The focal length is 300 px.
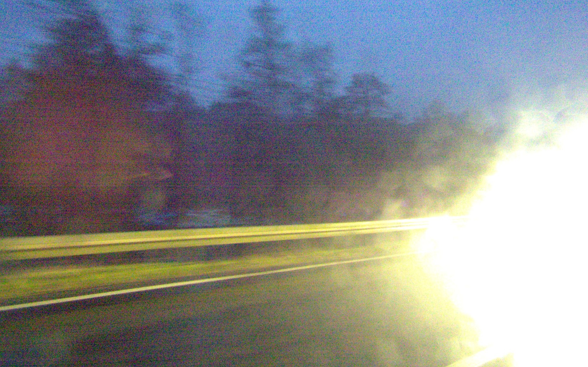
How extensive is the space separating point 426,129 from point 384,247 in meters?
40.1

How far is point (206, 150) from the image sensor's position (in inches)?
237

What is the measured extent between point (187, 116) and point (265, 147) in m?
8.61

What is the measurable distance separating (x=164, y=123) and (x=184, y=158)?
3.84 m

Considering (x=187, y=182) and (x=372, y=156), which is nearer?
(x=187, y=182)

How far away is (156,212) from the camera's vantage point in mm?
33376

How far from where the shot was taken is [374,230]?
7842 mm

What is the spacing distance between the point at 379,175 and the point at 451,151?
12387 millimetres

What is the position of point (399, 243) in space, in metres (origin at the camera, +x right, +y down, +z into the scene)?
(2.66, 1.47, 7.64)

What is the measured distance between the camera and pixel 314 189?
28.7m

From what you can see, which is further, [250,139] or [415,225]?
[250,139]

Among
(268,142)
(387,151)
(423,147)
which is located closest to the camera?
(268,142)

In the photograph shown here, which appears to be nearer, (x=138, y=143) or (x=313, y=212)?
(x=138, y=143)

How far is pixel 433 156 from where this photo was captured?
46.1 metres

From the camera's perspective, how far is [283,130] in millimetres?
28924

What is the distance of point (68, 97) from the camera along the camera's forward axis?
19428mm

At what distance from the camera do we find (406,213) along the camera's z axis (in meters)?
8.39

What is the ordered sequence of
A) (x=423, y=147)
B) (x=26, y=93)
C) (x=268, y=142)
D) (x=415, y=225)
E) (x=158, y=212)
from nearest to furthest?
(x=415, y=225) → (x=268, y=142) → (x=26, y=93) → (x=158, y=212) → (x=423, y=147)

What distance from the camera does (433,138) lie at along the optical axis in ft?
151

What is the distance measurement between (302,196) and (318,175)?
9.74ft

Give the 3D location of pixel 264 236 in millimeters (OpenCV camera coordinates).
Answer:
(-613, 1049, 6215)

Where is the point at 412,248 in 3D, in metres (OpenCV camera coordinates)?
(2.93, 1.54, 7.41)

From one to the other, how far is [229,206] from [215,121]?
35.4 ft
